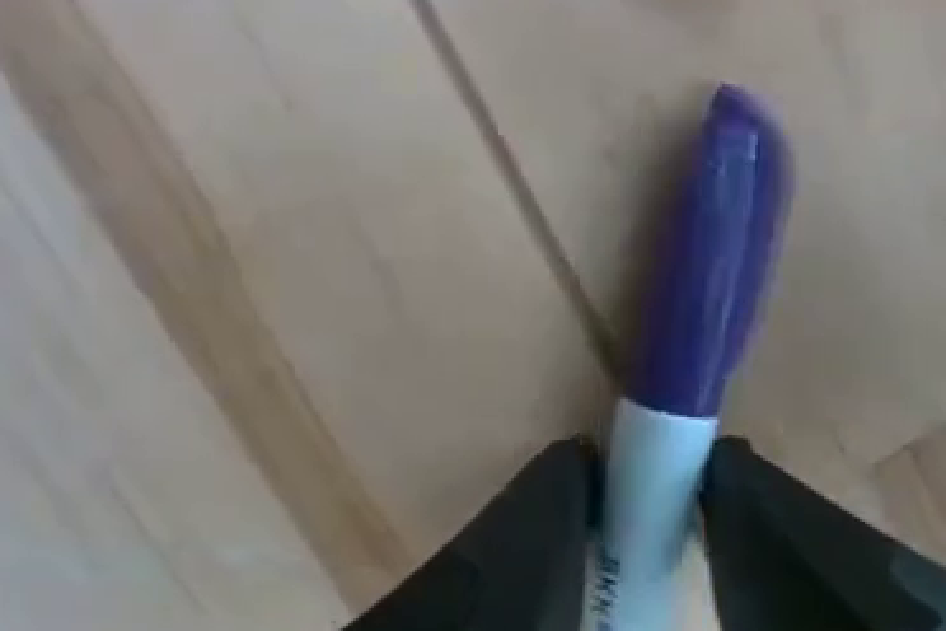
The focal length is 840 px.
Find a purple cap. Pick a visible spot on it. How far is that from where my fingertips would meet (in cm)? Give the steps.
Where the fingertips would meet: pixel (656, 488), depth ≈ 10.9 cm
Purple cap: pixel (718, 245), depth ≈ 8.6 cm
Ahead = object depth - fingertip depth = 8.6 - 10.9 = -2.3 cm
Right of the fingertips ≈ 0.4 cm
Down from the fingertips ≈ -2.9 cm
Straight-line distance = √(ahead² + right² + down²) = √((-2.3)² + 0.4² + (-2.9)²) = 3.7 cm
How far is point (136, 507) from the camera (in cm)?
9.3
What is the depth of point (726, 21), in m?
0.093
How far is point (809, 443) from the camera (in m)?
0.104
